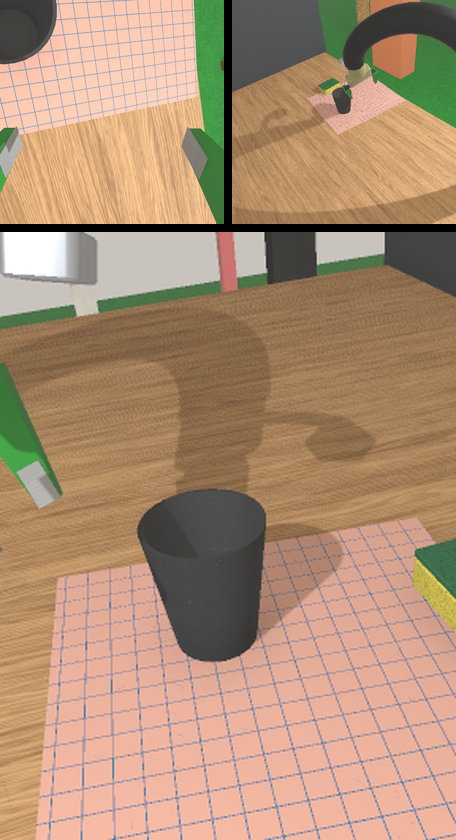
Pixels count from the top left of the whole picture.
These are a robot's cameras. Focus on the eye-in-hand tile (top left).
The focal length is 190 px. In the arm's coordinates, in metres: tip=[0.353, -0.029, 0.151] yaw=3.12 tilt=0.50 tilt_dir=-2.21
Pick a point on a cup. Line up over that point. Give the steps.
Cup: pixel (0, 28)
Spot straight below the gripper: (69, 107)
Error right in the picture ≈ -0.077 m
Error up in the picture ≈ 0.096 m
Picture right, in the arm's axes = (cos(yaw), sin(yaw)) = (cos(3.12), sin(3.12)) = (-1.000, 0.022)
Picture up, in the arm's axes = (-sin(yaw), cos(yaw)) = (-0.022, -1.000)
Move = error right × picture right + error up × picture up = -0.077 × (-1.000, 0.022) + 0.096 × (-0.022, -1.000) = (0.075, -0.098) m
Goal = tip + move = (0.353, -0.029) + (0.075, -0.098) = (0.428, -0.127) m
Distance to move = √(0.075² + (-0.098)²) = 0.123 m
Lined up already (within 0.02 m)? 0.123 ≥ 0.02, so no
